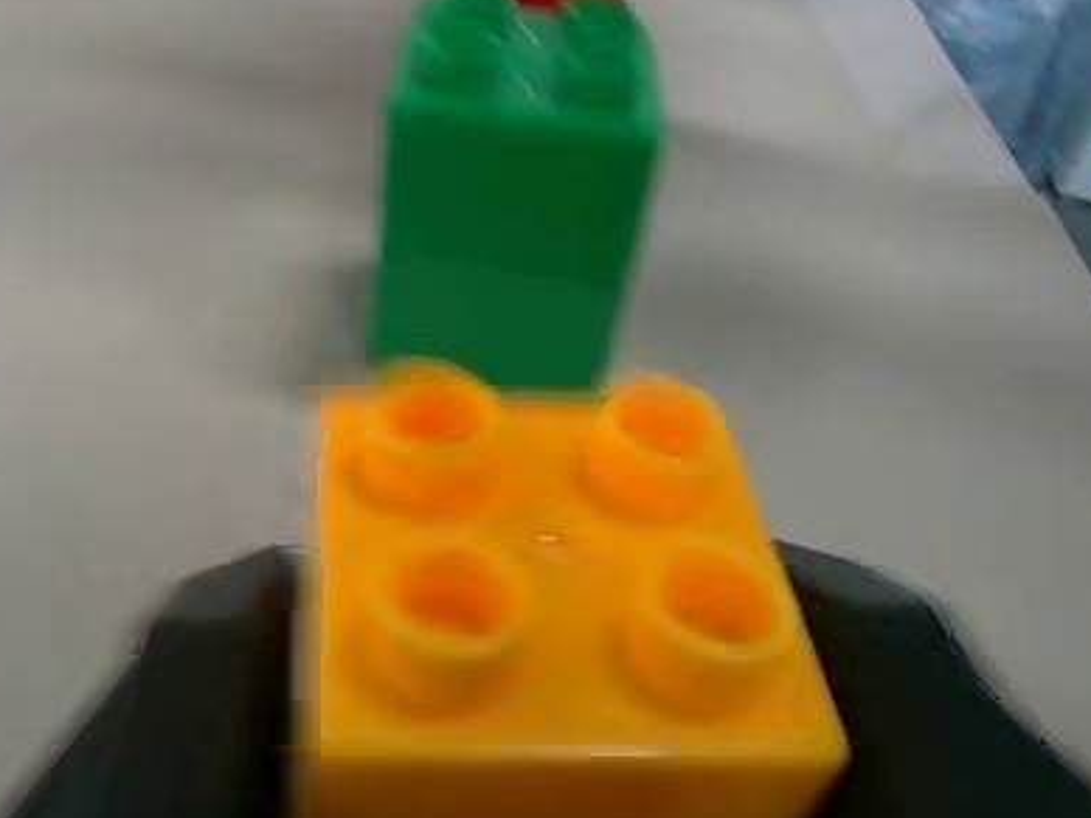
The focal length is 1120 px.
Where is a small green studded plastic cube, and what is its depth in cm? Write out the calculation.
Location: (527, 111)
Edge pixels: (389, 168), (646, 202)
Apparent span = sqrt((646 - 389)^2 + (202 - 168)^2) = 259 px
Real span ≈ 2.9 cm
Distance from the camera = focal length * real span / apparent span = 1120 * 2.9 / 259 = 12.5 cm
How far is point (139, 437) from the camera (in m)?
0.127
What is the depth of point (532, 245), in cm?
13.1
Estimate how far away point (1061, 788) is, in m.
0.063
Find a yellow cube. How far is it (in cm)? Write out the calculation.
Location: (575, 743)
Edge pixels: (305, 686), (828, 699)
Apparent span = sqrt((828 - 305)^2 + (699 - 686)^2) = 523 px
Real span ≈ 3.3 cm
Distance from the camera = focal length * real span / apparent span = 1120 * 3.3 / 523 = 7.1 cm
